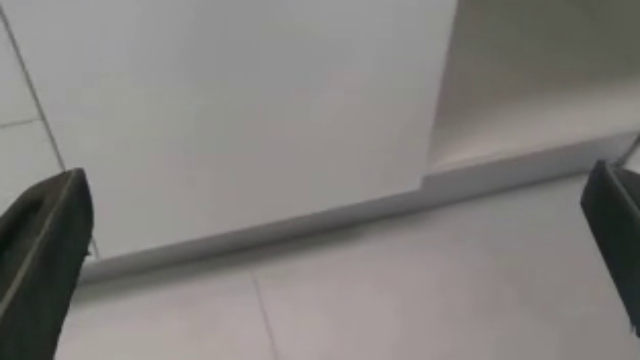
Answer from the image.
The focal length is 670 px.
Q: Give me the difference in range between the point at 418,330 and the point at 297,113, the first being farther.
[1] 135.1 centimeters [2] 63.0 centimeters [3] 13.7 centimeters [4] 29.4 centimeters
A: [3]
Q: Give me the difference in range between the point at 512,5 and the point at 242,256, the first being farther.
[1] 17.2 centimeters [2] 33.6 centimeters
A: [1]
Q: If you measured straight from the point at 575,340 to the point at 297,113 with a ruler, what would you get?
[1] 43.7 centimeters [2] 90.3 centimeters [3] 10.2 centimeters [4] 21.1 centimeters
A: [1]
